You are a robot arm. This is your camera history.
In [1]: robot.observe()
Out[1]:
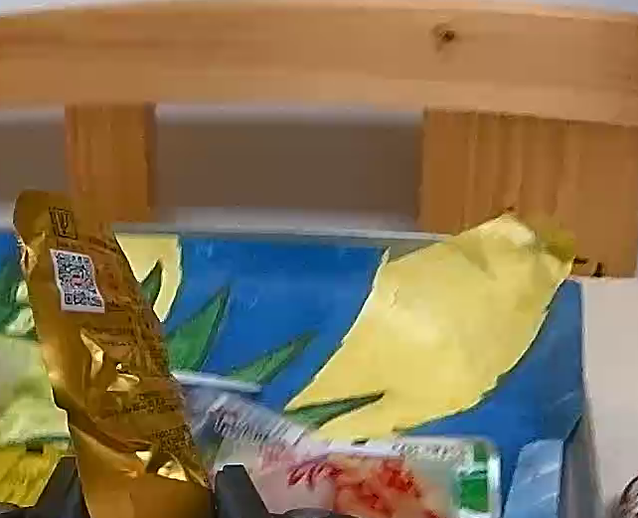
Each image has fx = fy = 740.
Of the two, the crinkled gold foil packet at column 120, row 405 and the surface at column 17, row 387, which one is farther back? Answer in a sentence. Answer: The surface at column 17, row 387 is deeper.
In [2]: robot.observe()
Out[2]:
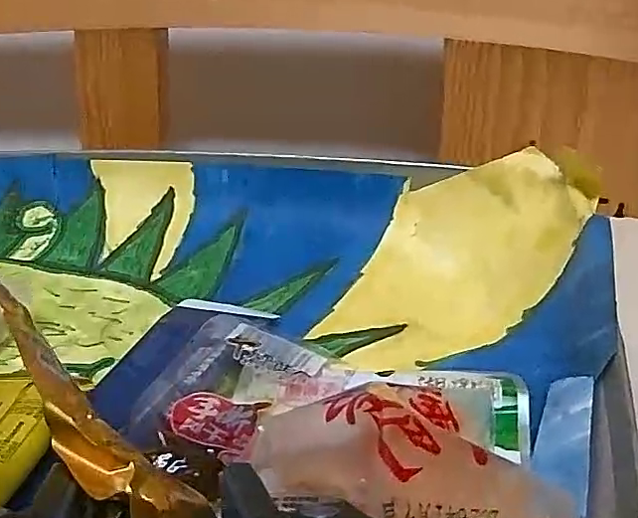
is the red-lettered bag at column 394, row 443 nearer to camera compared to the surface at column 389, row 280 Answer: Yep.
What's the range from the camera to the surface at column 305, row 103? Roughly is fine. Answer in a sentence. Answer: It's roughly 0.37 m from the lens.
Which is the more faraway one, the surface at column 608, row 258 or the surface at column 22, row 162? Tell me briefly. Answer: The surface at column 22, row 162, I'd say.
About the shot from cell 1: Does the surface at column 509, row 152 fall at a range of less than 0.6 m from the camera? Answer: Yep.
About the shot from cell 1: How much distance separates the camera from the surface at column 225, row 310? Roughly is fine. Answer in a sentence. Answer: Its depth is about 0.34 m.
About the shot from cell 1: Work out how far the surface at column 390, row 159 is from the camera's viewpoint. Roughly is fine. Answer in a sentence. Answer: That's 0.38 m.
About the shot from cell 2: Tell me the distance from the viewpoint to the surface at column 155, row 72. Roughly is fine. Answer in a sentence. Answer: It's roughly 0.36 m from the lens.
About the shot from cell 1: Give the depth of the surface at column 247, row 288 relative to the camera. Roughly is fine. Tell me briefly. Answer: Depth: 0.34 m.
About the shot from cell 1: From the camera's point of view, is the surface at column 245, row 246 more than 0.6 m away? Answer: Nope.
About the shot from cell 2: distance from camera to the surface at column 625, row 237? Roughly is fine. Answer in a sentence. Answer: I'd say 0.30 m.
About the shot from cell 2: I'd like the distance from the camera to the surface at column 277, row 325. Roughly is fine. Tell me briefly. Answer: 0.29 m or so.
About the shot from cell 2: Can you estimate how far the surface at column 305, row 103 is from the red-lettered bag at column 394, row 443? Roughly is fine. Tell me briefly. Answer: About 0.25 m.
